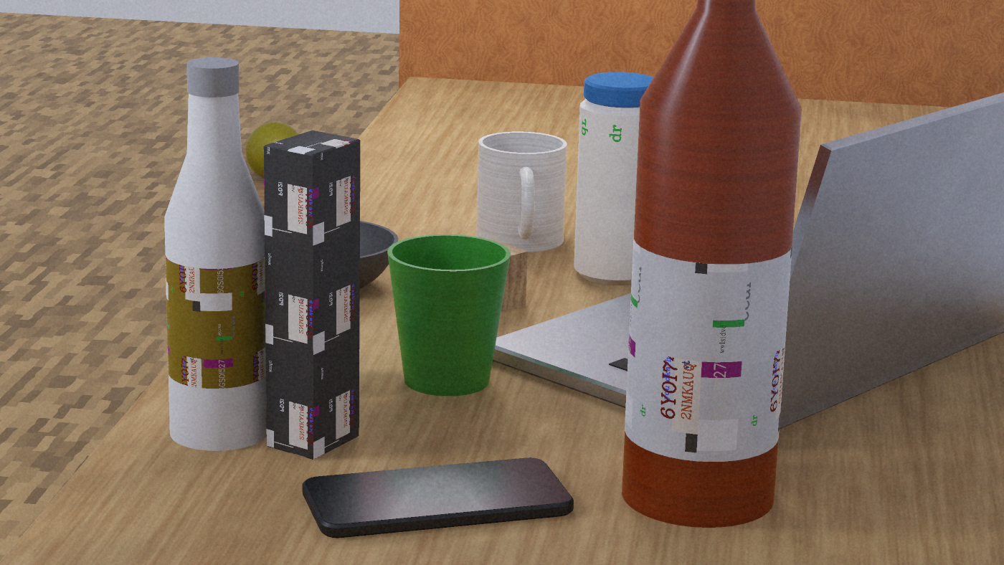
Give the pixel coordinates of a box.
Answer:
(312, 292)

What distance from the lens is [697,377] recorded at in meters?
1.168

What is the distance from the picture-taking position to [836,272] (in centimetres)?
128.8

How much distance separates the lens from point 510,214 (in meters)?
1.669

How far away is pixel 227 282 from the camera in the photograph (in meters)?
1.251

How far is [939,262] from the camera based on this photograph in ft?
4.551

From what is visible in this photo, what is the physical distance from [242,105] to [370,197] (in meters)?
3.415

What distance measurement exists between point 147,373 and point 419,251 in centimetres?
209.1

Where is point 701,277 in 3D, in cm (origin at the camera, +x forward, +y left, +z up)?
(115.0, -10.8, 0.3)

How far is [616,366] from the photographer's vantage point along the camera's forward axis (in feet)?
4.598

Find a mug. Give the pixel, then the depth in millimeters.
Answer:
(522, 189), 1631 millimeters

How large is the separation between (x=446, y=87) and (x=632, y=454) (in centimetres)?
105.4

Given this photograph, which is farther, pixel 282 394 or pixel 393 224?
pixel 393 224

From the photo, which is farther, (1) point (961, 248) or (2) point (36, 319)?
(2) point (36, 319)

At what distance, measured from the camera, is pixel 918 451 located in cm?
130.9

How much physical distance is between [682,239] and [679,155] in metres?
0.046

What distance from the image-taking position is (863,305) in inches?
52.62

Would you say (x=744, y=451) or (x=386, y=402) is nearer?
(x=744, y=451)

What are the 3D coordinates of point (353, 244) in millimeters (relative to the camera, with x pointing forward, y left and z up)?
(1265, 88, 23)
